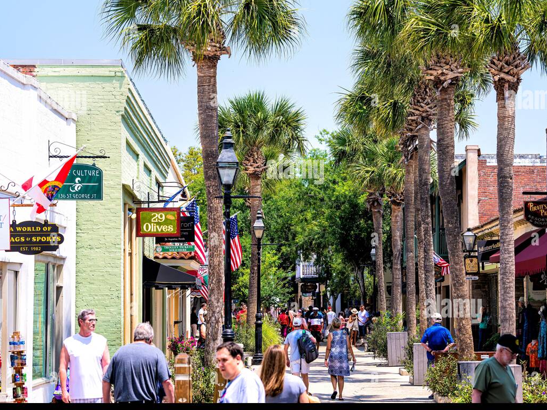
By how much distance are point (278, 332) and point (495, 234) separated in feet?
35.3

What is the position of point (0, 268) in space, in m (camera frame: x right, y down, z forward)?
(-4.67, 1.08, 15.45)

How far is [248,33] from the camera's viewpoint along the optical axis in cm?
1860

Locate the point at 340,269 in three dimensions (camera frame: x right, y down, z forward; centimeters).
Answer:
(441, 423, 5846)

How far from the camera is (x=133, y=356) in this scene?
9.79 meters

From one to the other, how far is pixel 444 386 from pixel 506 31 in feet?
22.9

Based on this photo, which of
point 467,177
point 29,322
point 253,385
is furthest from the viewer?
point 467,177

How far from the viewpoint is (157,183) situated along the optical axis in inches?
1201

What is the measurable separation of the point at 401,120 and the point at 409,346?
24.7 feet

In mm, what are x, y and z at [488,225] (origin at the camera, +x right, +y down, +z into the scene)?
(8094, 766, 33512)

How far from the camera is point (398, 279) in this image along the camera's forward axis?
36.7 metres

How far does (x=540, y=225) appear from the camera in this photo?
21.6 m

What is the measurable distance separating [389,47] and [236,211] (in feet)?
100

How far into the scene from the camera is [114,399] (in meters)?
9.85

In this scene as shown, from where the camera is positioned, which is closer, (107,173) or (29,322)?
(29,322)

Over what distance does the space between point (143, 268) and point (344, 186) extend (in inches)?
1045

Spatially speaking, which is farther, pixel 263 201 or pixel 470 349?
pixel 263 201

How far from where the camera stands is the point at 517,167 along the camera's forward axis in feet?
129

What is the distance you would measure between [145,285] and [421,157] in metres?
8.87

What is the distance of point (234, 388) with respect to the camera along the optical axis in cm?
773

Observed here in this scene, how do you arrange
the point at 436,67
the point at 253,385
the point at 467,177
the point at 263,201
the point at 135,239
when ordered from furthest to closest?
the point at 263,201, the point at 467,177, the point at 135,239, the point at 436,67, the point at 253,385

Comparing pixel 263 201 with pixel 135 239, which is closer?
pixel 135 239

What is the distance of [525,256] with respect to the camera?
23037 mm
